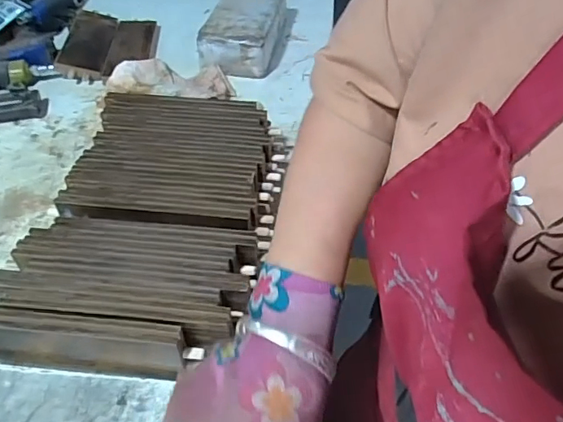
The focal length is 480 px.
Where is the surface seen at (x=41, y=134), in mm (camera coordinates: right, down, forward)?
(-324, -104, 636)

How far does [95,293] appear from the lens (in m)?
0.381

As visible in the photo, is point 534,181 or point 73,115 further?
point 73,115

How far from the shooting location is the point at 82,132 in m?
0.635

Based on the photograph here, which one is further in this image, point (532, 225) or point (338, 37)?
point (338, 37)

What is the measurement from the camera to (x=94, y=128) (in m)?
0.645

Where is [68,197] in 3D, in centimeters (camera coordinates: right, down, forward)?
(-20.4, -1.4, 45.7)

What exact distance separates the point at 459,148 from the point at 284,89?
49.6 centimetres

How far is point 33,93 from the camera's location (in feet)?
2.246

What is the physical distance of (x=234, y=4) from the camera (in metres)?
0.754

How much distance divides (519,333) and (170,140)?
16.04 inches

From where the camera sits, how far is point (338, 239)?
299 mm

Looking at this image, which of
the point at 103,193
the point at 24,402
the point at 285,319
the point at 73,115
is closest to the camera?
the point at 285,319

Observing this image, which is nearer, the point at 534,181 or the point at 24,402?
the point at 534,181

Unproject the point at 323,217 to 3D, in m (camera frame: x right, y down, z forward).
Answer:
(0.026, 0.003, 0.302)

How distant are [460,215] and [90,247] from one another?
0.316 m

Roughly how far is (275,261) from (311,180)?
57mm

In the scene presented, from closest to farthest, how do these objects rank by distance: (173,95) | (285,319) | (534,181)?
(534,181) → (285,319) → (173,95)

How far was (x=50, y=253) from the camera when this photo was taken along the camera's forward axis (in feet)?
1.345

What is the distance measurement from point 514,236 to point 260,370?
0.482ft

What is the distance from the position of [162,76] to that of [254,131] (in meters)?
0.169

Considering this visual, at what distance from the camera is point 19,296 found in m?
0.381

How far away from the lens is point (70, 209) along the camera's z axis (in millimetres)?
449
